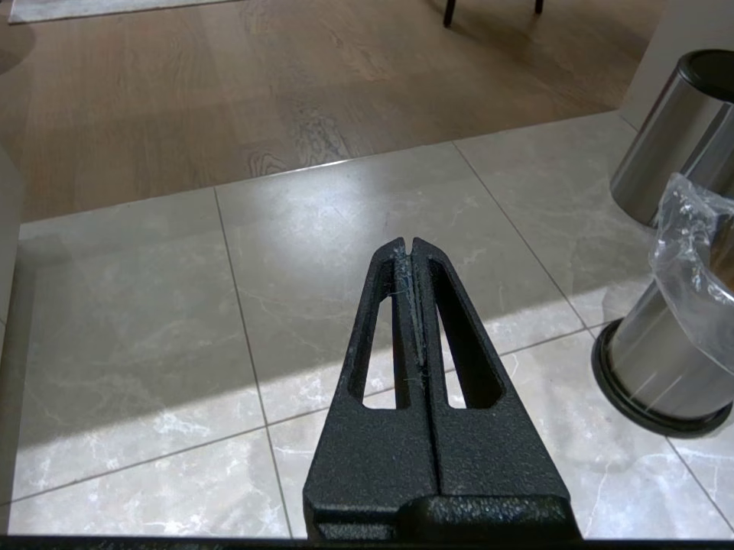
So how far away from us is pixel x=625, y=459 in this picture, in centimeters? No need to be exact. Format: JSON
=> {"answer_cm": 77}
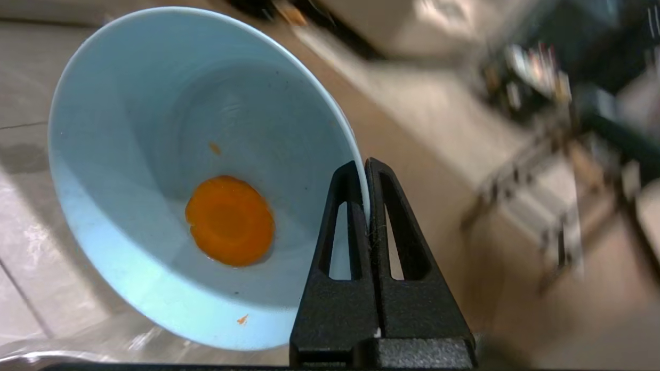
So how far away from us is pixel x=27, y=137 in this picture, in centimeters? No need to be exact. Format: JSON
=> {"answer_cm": 75}
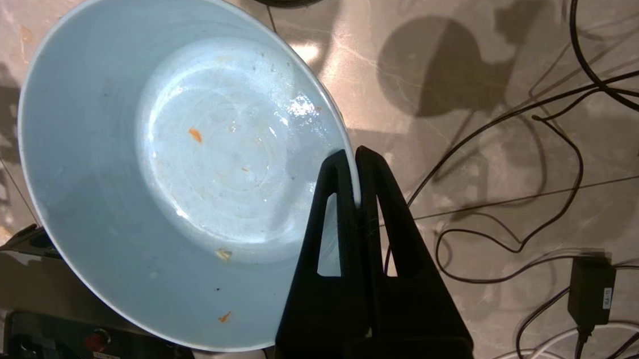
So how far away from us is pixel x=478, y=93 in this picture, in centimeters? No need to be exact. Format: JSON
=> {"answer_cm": 53}
